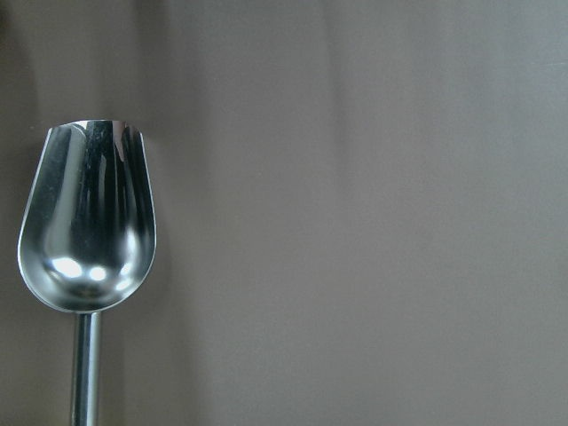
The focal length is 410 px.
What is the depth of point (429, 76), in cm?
34.6
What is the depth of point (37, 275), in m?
0.294
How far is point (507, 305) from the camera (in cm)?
36.4
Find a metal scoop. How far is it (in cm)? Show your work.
Location: (90, 217)
Edge pixels: (17, 250), (138, 286)
Size in pixels = √((138 - 17)² + (286 - 250)²) = 126 px
Actual size ≈ 9.0 cm
Depth = focal length × actual size / size in pixels = 410 × 9.0 / 126 = 29.3 cm
